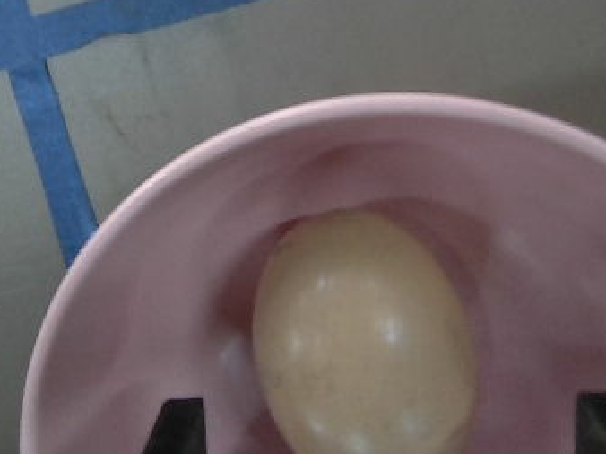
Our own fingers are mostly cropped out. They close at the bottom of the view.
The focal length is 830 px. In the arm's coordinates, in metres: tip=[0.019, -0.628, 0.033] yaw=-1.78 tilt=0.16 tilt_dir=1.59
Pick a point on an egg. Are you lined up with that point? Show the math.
Egg: at (363, 340)
Where the gripper would land: (386, 433)
Offset right in the image ~ -0.004 m
Offset up in the image ~ 0.020 m
Image right, in the arm's axes = (cos(yaw), sin(yaw)) = (cos(-1.78), sin(-1.78)) = (-0.208, -0.978)
Image up, in the arm's axes = (-sin(yaw), cos(yaw)) = (0.978, -0.208)
Move = offset right * image right + offset up * image up = -0.004 * (-0.208, -0.978) + 0.020 * (0.978, -0.208) = (0.020, 0.000) m
New position = tip + move = (0.019, -0.628) + (0.020, 0.000) = (0.039, -0.628) m
Distance to move = sqrt(0.020**2 + 0.000**2) = 0.02000 m
Lined up (within 0.02 m)? 0.02000 >= 0.02, so no
